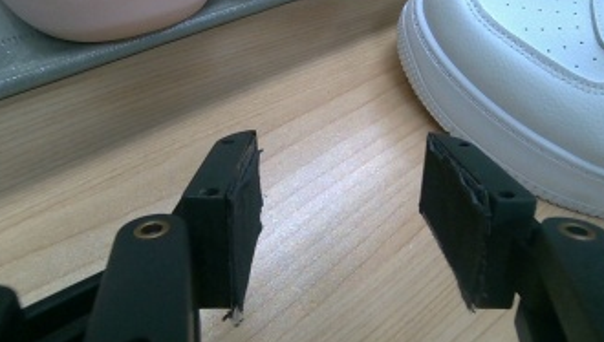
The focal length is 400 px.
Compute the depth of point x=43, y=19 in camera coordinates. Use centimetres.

About 16.2 centimetres.

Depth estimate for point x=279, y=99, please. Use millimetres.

It's roughly 193 millimetres from the lens.

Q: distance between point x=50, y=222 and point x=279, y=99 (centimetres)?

It's about 10.7 centimetres.

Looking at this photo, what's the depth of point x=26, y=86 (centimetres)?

Estimated at 16.9 centimetres.

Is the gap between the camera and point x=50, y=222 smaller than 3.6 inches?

no

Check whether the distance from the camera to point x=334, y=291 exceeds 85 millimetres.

yes

